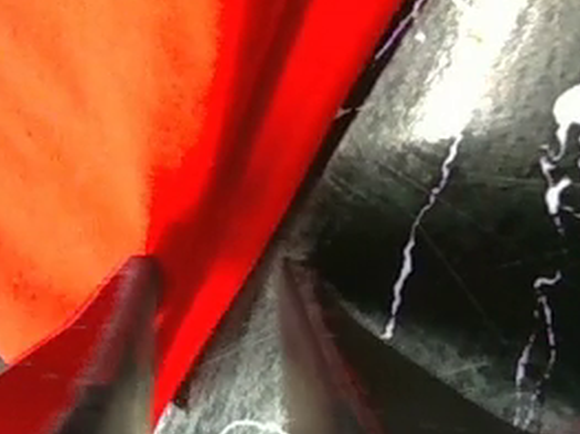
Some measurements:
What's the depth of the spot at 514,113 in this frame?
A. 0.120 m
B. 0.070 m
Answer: A
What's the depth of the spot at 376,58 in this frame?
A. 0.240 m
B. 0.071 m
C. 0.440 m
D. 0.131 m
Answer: D
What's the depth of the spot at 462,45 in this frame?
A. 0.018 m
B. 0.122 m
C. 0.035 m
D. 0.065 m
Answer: B
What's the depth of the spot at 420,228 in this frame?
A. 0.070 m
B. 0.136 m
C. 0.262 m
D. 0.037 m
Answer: B
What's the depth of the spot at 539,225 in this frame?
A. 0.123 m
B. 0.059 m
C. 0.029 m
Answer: A
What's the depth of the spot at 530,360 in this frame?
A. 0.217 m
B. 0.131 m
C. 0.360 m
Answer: B
